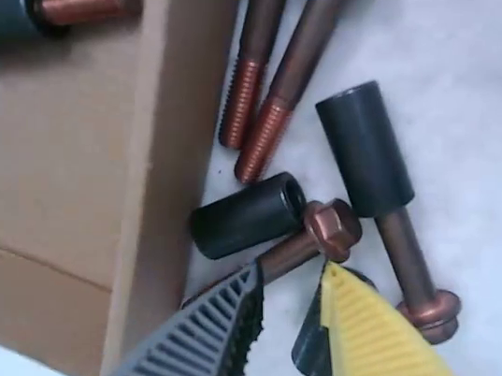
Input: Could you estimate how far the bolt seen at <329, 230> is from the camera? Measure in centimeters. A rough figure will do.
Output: 13 cm
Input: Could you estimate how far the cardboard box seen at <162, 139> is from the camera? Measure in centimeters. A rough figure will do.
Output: 11 cm
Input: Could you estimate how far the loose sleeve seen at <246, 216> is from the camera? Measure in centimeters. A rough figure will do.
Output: 14 cm
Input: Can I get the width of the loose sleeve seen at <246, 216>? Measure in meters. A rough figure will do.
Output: 0.02 m
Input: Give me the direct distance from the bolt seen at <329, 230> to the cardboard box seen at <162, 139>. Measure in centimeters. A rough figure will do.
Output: 5 cm
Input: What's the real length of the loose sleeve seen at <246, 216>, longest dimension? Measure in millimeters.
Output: 41 mm
